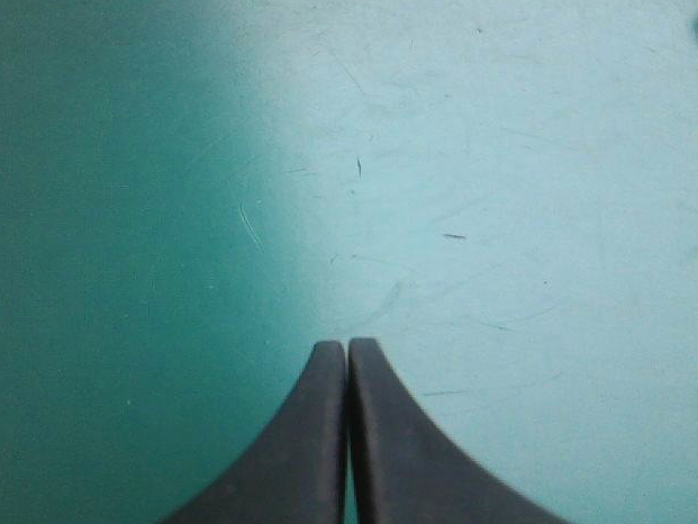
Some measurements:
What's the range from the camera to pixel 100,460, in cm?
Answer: 20.0 centimeters
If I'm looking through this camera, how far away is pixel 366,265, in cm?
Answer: 22.0 centimeters
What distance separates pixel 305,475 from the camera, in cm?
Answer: 7.1 centimeters
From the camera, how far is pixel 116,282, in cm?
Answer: 21.7 centimeters
